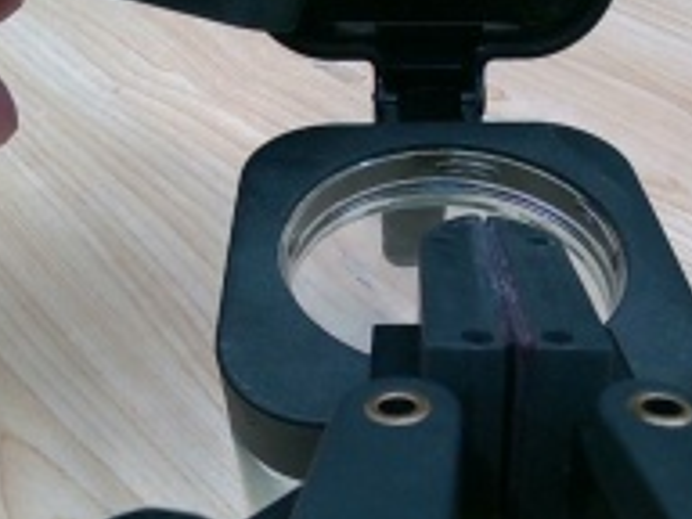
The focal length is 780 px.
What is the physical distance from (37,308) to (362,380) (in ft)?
0.565

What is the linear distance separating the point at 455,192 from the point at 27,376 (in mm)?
134

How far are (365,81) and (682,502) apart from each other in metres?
0.292

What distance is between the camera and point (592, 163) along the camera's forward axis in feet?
0.441

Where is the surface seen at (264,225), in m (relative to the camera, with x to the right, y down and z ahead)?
(-0.013, -0.006, 0.132)

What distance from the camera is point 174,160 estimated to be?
0.293 metres

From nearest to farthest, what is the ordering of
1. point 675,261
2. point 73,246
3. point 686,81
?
point 675,261, point 73,246, point 686,81

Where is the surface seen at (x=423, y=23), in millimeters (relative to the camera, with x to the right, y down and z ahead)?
(16, -47, 155)

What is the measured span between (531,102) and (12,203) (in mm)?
199

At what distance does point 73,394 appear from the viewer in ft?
0.694

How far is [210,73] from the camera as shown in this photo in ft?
1.120

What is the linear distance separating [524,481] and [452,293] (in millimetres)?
23

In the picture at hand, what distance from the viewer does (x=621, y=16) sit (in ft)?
1.237

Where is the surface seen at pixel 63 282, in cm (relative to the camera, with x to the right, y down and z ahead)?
(-8.5, 0.7, 24.5)

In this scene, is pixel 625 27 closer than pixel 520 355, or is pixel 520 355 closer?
pixel 520 355

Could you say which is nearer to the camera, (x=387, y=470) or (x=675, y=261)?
(x=387, y=470)

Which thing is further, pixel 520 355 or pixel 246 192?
pixel 246 192

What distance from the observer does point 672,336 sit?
4.21 inches

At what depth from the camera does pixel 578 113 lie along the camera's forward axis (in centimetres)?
31.1

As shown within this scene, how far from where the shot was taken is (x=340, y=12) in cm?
15.4

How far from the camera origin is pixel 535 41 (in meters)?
0.156

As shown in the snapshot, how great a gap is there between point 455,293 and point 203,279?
0.164 m

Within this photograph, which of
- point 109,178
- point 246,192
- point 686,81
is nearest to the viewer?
point 246,192
